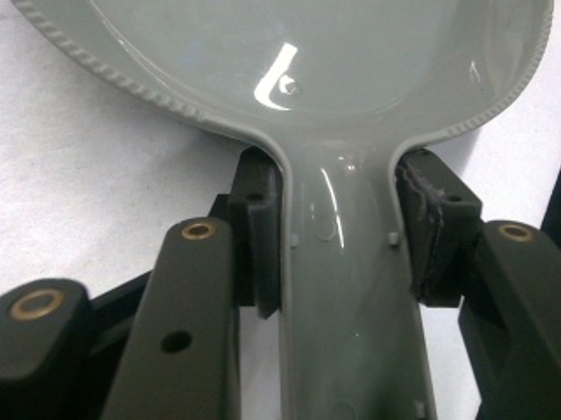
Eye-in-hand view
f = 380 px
Q: Find the distance between the point at (419,231) and the camera. (Unit: meters)
A: 0.084 m
Q: Which is nearer to the camera, would you say: the point at (197,62) or the point at (397,359)?
A: the point at (397,359)
Q: how far away is the point at (397,359) from the point at (197,62)
(Unit: meters)
A: 0.096 m
